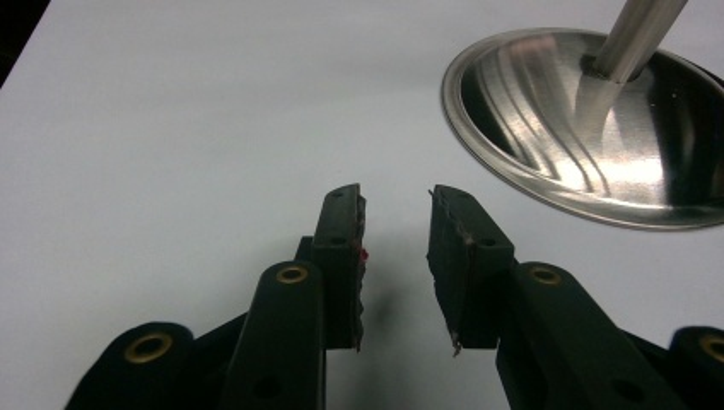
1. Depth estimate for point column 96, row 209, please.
Approximately 5.8 inches
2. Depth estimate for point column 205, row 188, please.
Approximately 6.0 inches
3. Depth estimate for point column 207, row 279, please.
Approximately 5.0 inches
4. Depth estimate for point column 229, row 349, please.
Approximately 2.5 inches
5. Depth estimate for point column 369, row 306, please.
Approximately 4.8 inches
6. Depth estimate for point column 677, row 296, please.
Approximately 4.7 inches
